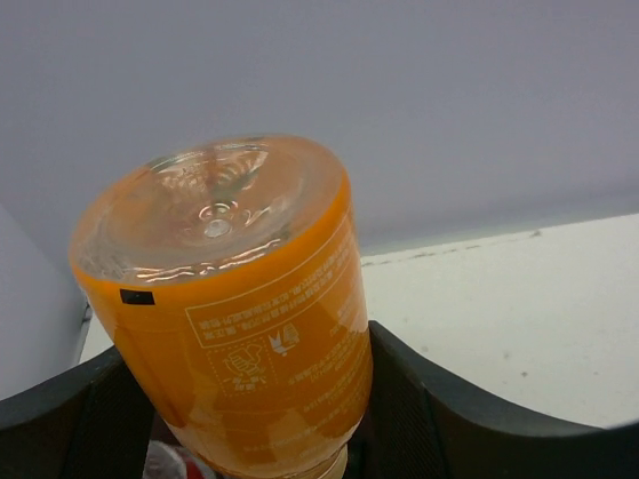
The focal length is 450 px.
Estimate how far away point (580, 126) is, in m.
0.527
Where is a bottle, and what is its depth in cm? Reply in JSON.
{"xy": [215, 260], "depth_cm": 8.0}
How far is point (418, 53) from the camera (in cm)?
45.7
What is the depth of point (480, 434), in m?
0.067
